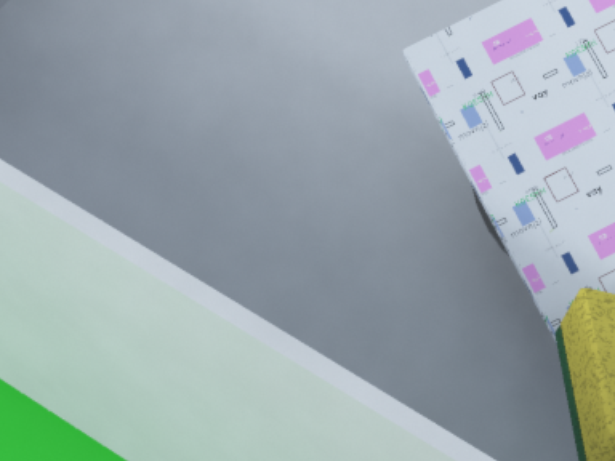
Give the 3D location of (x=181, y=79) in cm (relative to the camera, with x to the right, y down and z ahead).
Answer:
(-6.9, -8.3, 112.3)

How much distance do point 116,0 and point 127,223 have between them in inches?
5.83

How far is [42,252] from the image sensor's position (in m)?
0.86

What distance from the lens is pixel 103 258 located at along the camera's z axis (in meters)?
0.82

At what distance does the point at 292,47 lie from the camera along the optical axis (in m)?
1.13

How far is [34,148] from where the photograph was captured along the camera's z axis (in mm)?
1101

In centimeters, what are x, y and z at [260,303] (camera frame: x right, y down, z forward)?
(-2.4, 3.8, 104.8)

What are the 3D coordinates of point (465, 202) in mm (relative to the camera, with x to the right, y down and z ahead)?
(84, -15, 1078)

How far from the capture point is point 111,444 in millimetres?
1002

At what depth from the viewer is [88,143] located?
1102 millimetres

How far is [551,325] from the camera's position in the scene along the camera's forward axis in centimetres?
98.5

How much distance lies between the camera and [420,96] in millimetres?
1114

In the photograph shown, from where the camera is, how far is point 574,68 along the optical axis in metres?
1.02
